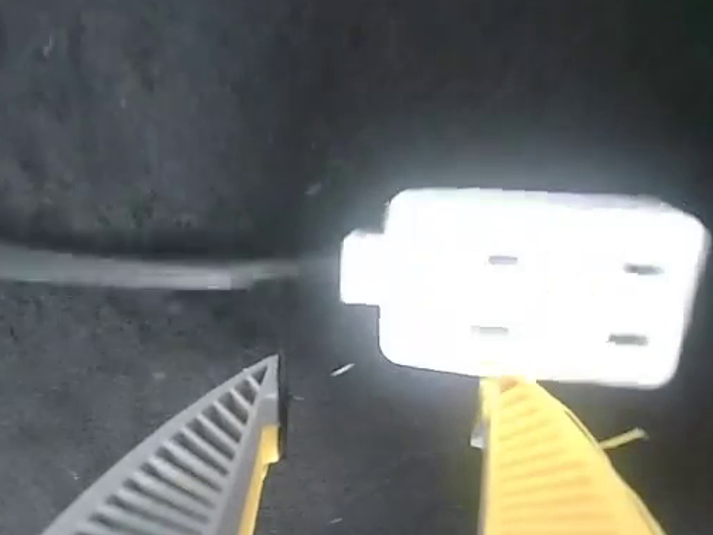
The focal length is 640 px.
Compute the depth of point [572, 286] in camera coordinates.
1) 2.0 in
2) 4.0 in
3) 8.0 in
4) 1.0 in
2) 4.0 in
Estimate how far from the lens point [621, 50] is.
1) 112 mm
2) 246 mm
1) 112 mm
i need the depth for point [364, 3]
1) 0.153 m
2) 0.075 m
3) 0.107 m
3) 0.107 m
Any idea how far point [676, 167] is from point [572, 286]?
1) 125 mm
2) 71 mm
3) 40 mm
3) 40 mm
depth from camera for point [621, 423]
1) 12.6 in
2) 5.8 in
2) 5.8 in
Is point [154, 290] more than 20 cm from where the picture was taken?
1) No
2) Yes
1) No
